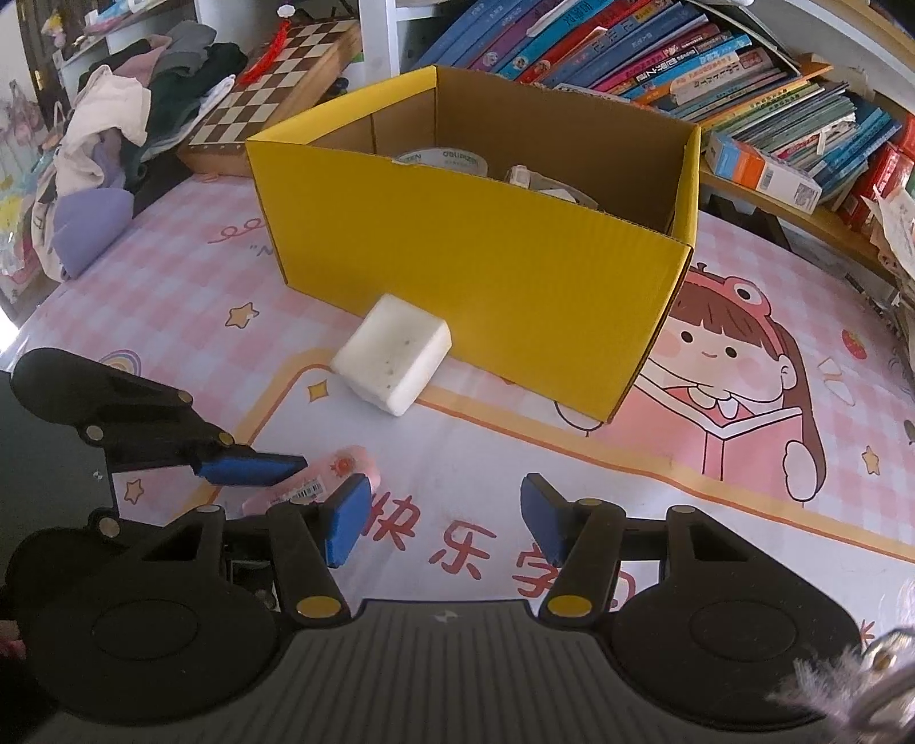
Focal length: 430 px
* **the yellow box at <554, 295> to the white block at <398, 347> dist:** 0.081 meters
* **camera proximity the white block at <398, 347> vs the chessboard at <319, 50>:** The white block
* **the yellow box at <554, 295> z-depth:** 0.178 meters
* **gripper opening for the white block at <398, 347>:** 0.046 meters
